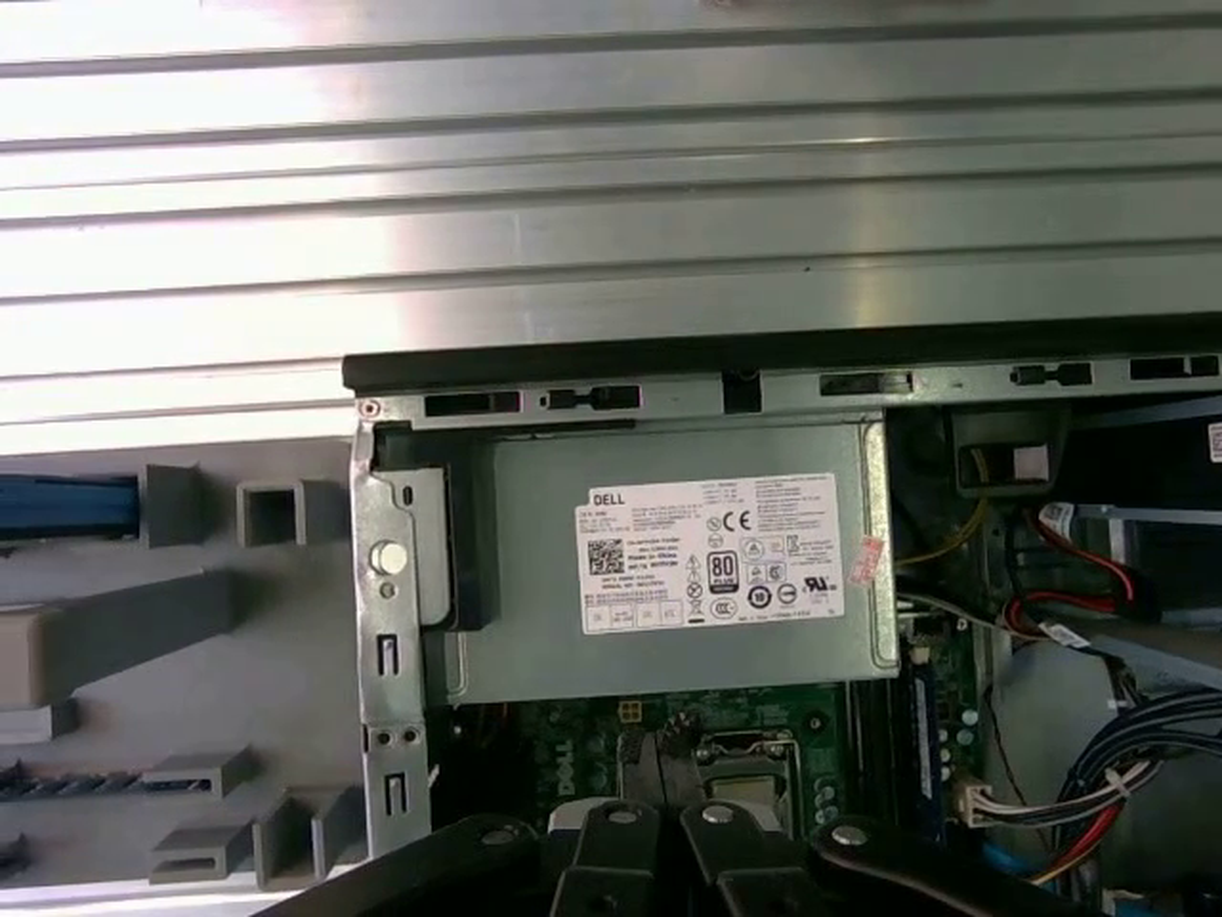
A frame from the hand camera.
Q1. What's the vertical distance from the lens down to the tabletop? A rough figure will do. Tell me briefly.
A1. It's 38 cm up.

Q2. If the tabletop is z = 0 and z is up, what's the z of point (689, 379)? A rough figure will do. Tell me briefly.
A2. Its height is 17 cm.

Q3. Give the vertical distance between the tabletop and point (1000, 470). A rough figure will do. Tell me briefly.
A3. Its height is 15 cm.

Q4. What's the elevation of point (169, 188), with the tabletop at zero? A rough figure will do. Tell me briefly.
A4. Its height is 0 cm.

